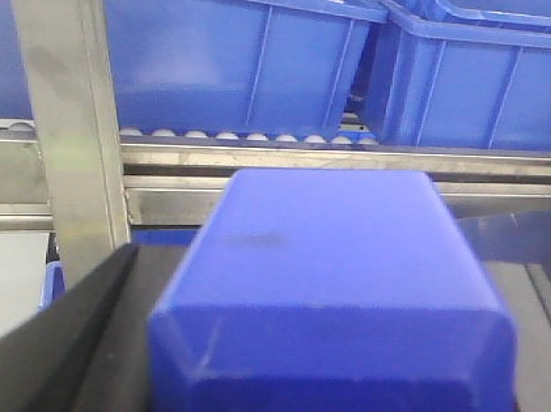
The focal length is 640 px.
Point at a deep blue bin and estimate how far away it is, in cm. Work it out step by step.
Position in the image: (334, 335)
Endpoints: (149, 336), (515, 336)
Size in pixels = 515 - 149 = 366 px
True size ≈ 4.0 cm
Depth = focal length × true size / size in pixels = 640 × 4.0 / 366 = 7.0 cm
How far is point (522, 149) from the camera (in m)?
0.815
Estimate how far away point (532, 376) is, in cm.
8.2
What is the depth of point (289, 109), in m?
0.759
